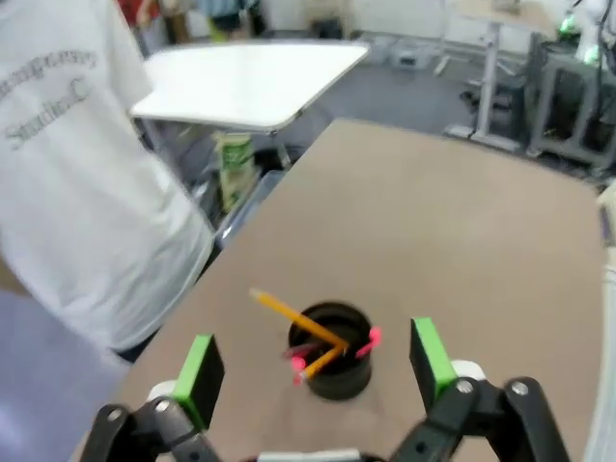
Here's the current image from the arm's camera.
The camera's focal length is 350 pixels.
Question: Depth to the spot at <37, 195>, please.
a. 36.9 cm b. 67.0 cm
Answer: a.

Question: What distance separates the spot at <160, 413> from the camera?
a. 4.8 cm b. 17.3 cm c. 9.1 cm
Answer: c.

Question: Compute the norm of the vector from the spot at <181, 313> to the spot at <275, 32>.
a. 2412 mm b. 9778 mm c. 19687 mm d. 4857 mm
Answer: d.

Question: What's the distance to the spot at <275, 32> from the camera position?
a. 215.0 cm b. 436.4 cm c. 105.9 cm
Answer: b.

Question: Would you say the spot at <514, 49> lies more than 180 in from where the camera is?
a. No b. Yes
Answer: a.

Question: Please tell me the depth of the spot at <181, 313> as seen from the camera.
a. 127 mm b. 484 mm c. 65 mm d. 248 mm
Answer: b.

